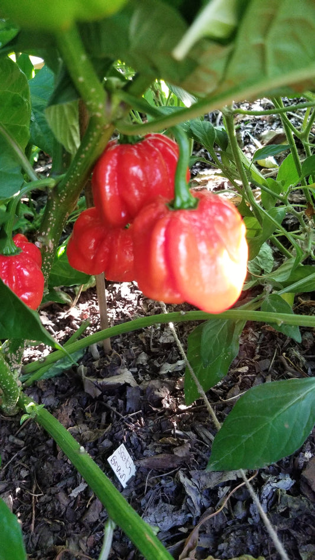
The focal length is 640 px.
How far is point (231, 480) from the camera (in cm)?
40.5
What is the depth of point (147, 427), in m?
0.44
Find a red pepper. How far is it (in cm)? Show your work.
Position in the image: (191, 253)
Opposite edges: (133, 228), (245, 275)
Size in the image = √((245 − 133)² + (275 − 228)²) = 121 px
Actual size ≈ 4.5 cm
Distance from the camera = focal length × actual size / size in the image = 640 × 4.5 / 121 = 23.8 cm
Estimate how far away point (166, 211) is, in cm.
23.8
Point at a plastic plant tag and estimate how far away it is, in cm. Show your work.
Position in the image: (122, 465)
Opposite edges: (117, 447), (126, 485)
Size in the image = √((126 − 117)² + (485 − 447)²) = 39 px
Actual size ≈ 2.5 cm
Distance from the camera = focal length × actual size / size in the image = 640 × 2.5 / 39 = 41.0 cm
